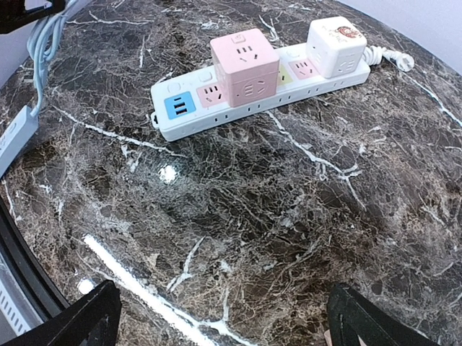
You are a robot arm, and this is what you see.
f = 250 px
Question: Moving the plug seen at 336,45 which way, right or left, would make it more off-centre in the picture?
Answer: right

Question: A point further along the ray from the white power strip seen at 182,114 past the plug seen at 336,45 lies on which side of the plug seen at 336,45, left or right?
Answer: right

